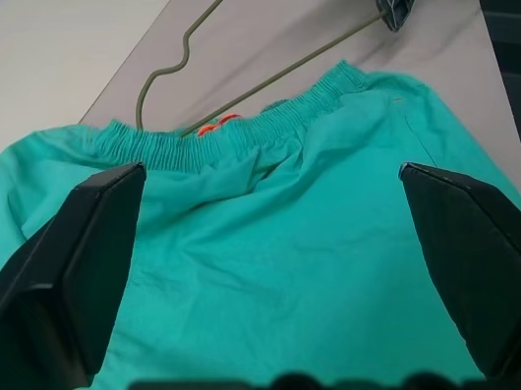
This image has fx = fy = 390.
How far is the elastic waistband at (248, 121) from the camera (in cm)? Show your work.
Actual size ≈ 18.8 cm
Edge pixels: (103, 159), (340, 98)
Apparent size = √((340 − 103)² + (159 − 98)²) = 245 px
Distance = focal length × actual size / apparent size = 390 × 18.8 / 245 = 29.9 cm
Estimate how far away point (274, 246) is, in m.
0.24
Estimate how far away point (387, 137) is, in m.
0.28
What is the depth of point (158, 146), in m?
0.29
